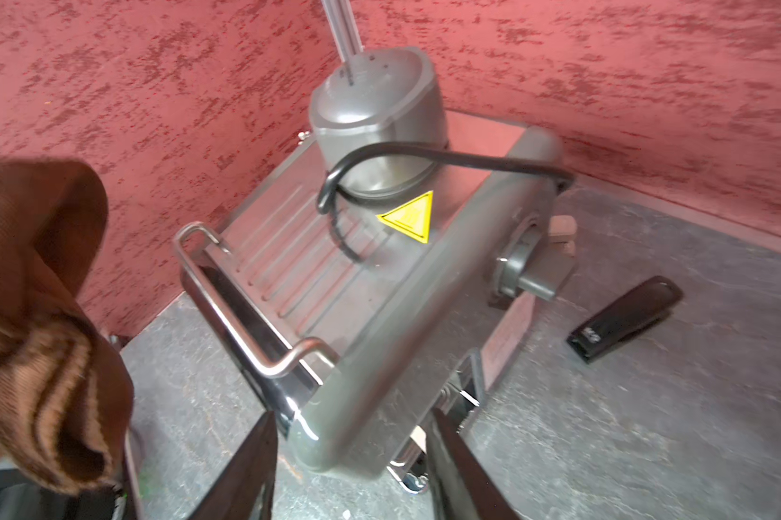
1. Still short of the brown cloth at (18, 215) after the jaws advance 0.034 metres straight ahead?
Yes.
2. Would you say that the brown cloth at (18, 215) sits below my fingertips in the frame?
No.
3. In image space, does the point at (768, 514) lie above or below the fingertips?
Below.
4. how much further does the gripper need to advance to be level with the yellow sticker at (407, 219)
3.8 inches.
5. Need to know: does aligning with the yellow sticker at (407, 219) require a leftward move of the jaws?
No.
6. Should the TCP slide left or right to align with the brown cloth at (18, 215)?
Left.
